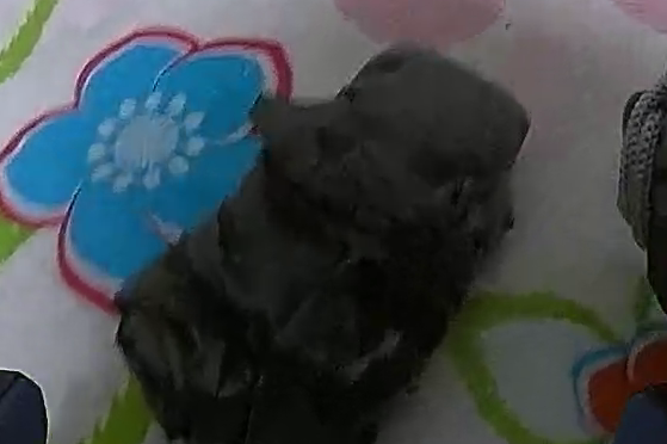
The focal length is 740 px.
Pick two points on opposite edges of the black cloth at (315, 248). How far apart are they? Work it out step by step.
Actual span ≈ 4.6 cm
Opposite edges: (235, 193), (442, 337)
Span in pixels = √((442 − 235)² + (337 − 193)²) = 252 px
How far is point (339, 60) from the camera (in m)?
0.200
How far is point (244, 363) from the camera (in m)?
0.119
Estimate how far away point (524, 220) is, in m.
0.163
